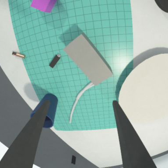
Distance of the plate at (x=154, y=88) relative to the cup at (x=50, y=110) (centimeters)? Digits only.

31.7

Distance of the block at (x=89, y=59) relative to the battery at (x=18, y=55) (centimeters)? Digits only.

20.2

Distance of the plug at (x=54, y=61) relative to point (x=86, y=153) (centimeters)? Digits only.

57.0

